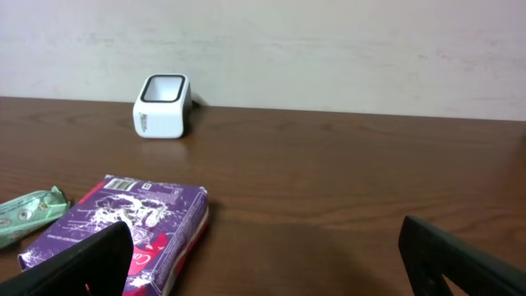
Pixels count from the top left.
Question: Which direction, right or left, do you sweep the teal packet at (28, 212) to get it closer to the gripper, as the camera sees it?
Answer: right

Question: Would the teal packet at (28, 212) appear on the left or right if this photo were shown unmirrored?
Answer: left

